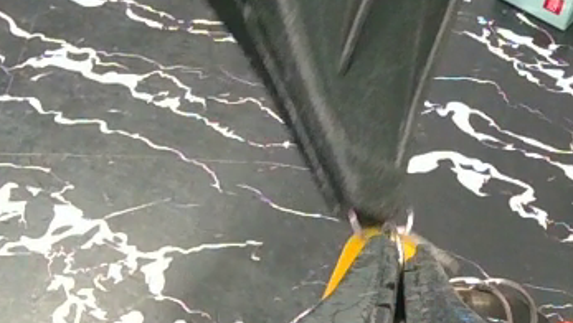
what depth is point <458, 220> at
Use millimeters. Estimated at 345 mm.
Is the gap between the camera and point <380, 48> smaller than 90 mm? Nope.
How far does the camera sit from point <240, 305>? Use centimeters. That's 31.4 cm.
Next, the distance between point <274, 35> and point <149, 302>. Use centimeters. Approximately 18.2 cm.
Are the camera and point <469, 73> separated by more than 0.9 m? Nope.
